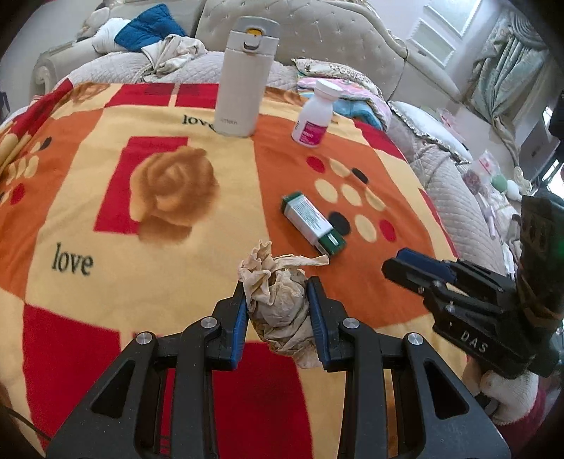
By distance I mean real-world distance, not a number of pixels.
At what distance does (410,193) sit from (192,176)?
36.0cm

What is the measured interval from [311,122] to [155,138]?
8.71 inches

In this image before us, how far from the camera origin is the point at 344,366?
66mm

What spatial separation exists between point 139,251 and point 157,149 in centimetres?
14.0

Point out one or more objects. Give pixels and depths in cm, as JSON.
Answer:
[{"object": "blanket", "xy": [105, 219], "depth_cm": 16.1}]

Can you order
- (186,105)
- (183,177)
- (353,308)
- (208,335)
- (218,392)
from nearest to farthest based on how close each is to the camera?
(208,335), (218,392), (353,308), (183,177), (186,105)

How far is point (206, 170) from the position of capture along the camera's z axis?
23.1 cm

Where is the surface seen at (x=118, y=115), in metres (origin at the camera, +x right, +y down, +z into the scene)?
(-0.260, -0.186, 0.243)

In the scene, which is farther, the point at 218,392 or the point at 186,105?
the point at 186,105

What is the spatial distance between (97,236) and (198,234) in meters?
0.103

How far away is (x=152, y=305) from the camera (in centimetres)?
14.0

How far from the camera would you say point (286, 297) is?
99 mm

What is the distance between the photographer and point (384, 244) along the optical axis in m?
0.250

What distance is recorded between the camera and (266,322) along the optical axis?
0.099 meters

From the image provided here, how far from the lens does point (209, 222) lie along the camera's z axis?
0.196m

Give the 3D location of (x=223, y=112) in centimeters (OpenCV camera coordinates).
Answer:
(-7.4, -15.8, 25.3)

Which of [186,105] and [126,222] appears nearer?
[126,222]

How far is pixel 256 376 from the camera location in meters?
0.134
